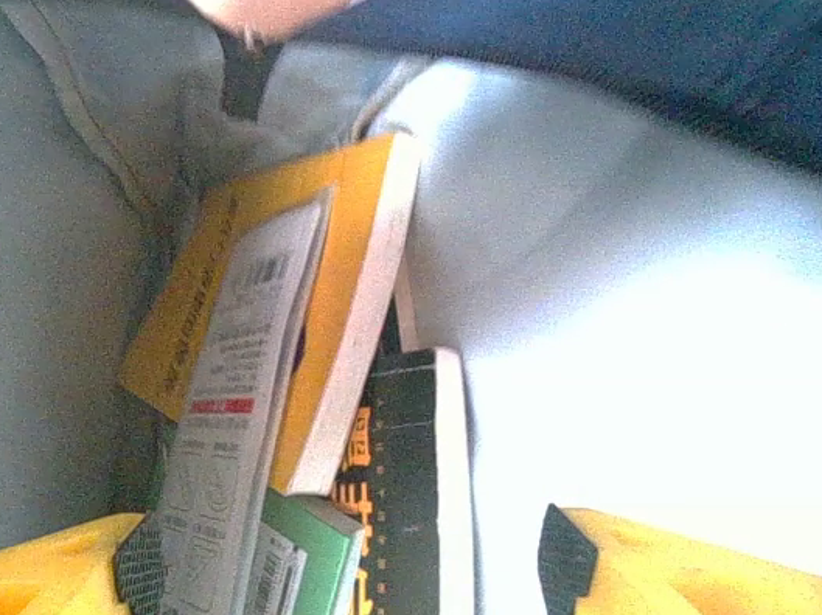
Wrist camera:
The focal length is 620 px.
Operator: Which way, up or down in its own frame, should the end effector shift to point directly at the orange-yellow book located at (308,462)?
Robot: It's down.
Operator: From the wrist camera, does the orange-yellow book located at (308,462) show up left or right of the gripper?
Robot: From what I can see, left.
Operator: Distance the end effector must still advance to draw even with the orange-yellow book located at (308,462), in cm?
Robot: 11.7 cm or so.
